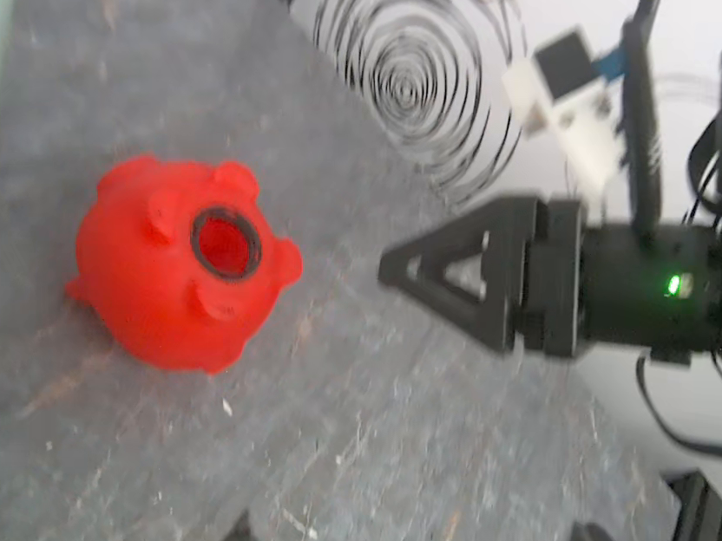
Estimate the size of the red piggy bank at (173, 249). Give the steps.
True span ≈ 11.1 cm
Edge pixels: (97, 191), (264, 318)
Span in pixels = √((264 - 97)² + (318 - 191)²) = 210 px
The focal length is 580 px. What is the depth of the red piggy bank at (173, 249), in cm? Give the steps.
Distance from the camera = focal length · true span / span in pixels = 580 · 11.1 / 210 = 30.7 cm
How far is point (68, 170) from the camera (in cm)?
40.6
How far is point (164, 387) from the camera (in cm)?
35.6
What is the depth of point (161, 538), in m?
0.309
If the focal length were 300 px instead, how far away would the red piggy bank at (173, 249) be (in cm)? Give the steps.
Distance from the camera = focal length · true span / span in pixels = 300 · 11.1 / 210 = 15.9 cm
